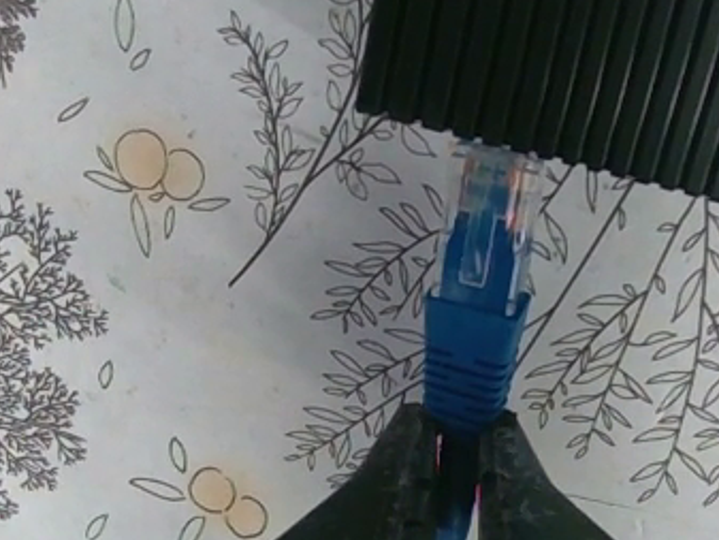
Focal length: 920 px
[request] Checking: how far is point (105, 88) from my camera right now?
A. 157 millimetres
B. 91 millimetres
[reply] A
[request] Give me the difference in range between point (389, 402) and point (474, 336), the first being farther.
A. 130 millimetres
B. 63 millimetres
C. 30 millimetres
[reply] C
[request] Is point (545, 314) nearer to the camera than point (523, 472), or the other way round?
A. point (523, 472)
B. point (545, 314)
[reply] A
